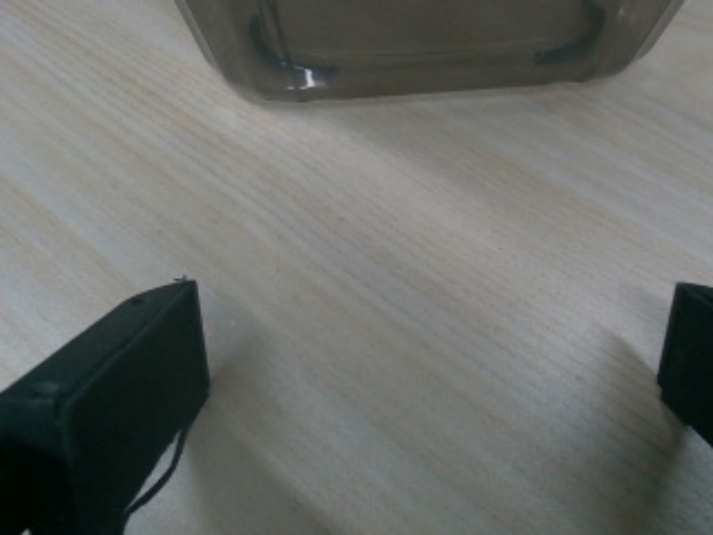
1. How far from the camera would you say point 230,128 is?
roughly 13.2 cm
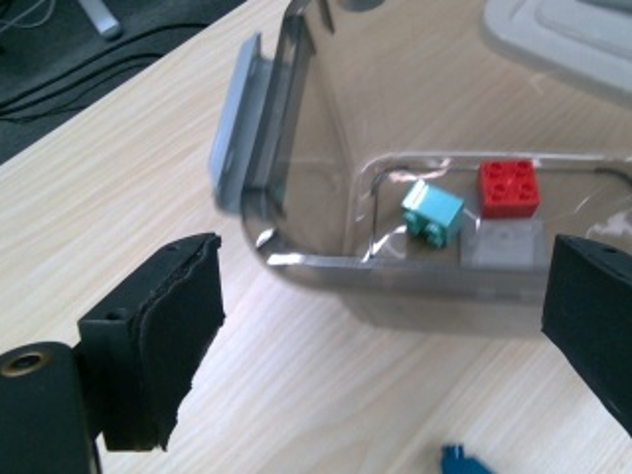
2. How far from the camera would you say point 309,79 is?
roughly 20.7 cm
